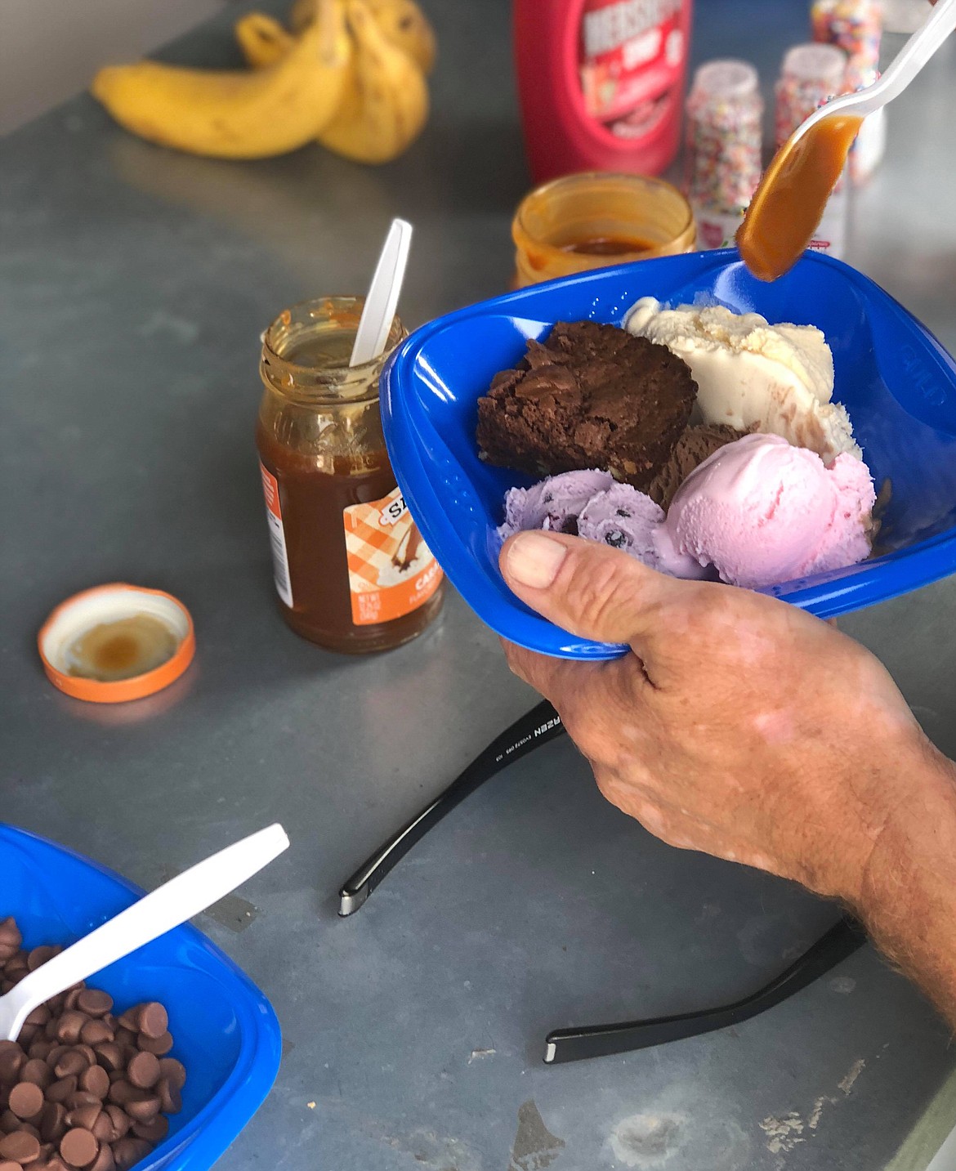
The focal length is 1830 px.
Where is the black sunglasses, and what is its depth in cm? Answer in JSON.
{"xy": [624, 1030], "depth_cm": 54.4}
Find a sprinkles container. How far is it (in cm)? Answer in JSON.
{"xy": [721, 145], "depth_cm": 82.2}
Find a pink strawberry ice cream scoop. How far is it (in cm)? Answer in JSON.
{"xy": [769, 514], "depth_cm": 54.1}
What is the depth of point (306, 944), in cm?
57.6
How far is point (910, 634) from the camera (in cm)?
67.0
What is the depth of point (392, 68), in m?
0.89
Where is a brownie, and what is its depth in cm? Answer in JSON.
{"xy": [588, 405], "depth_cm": 57.6}
